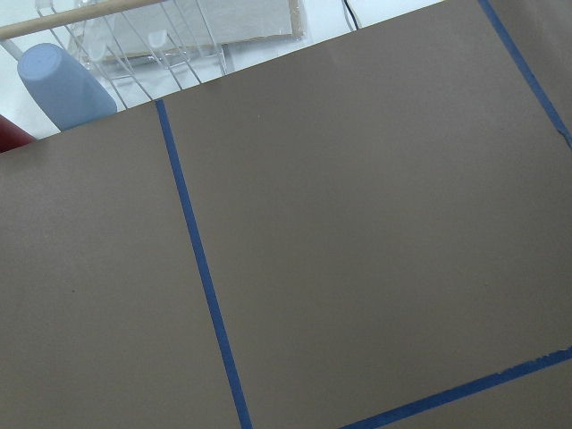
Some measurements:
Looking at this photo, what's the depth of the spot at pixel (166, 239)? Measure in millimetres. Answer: 445 mm from the camera.
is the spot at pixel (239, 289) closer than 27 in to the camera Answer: Yep.
